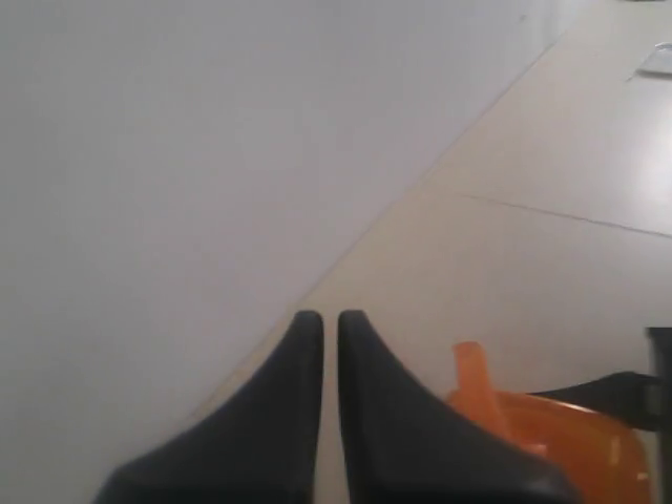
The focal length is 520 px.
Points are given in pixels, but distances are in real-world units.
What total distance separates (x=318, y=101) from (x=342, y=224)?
165mm

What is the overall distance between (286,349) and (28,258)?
319mm

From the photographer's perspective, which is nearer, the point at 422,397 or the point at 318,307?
the point at 422,397

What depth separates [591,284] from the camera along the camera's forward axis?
0.560 m

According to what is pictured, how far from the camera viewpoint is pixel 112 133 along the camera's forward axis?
1.233 feet

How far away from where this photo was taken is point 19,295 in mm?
356

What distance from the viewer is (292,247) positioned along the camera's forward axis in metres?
0.582

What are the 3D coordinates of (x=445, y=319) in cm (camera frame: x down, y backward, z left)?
(9.8, -55.7, -12.0)

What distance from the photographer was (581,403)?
26.4cm

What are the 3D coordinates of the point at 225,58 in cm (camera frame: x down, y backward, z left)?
(-14.3, -43.7, 9.2)

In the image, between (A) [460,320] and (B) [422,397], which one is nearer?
(B) [422,397]

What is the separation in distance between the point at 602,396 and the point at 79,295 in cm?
35.3

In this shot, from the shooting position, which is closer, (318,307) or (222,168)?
(222,168)

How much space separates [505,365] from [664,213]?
1.026 ft

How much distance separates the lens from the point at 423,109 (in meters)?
0.727

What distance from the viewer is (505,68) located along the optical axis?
3.034 ft

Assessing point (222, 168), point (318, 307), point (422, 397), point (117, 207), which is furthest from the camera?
point (318, 307)

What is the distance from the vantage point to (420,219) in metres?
0.715

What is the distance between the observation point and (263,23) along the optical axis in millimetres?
458

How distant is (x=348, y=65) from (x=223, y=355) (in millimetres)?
340

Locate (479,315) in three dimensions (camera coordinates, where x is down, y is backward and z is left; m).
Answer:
(0.093, -0.553, -0.155)

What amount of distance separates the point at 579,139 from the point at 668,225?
24.0 cm

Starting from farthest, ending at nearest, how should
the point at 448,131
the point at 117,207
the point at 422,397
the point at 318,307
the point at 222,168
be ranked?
the point at 448,131, the point at 318,307, the point at 222,168, the point at 117,207, the point at 422,397
